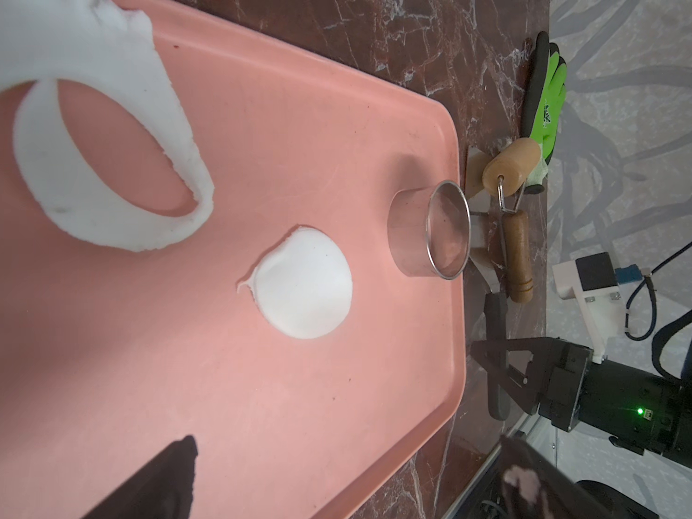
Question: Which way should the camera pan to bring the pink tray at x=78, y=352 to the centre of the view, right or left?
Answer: Left.

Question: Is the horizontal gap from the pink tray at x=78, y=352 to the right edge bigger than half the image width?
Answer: Yes.

